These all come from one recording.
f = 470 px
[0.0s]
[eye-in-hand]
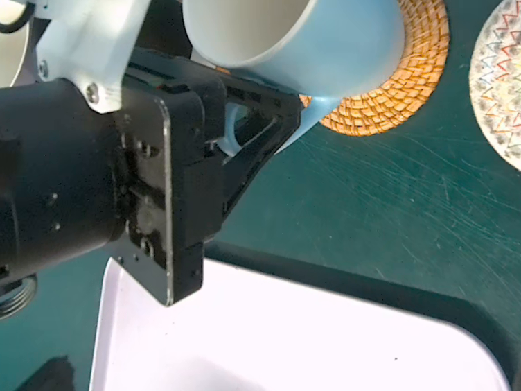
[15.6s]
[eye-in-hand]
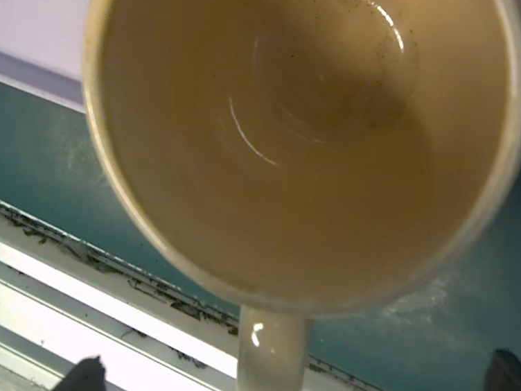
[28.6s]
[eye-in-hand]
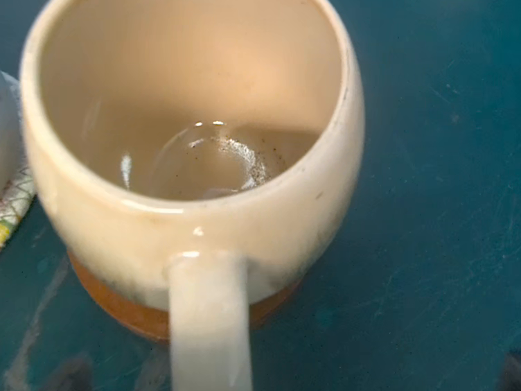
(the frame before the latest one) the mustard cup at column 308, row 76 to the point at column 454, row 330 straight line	11.0 centimetres
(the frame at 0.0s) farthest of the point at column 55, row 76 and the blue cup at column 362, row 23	the blue cup at column 362, row 23
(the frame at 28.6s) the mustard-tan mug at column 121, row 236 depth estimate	11.0 centimetres
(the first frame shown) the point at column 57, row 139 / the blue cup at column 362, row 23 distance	12.8 centimetres
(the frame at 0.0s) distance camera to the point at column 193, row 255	14.8 centimetres
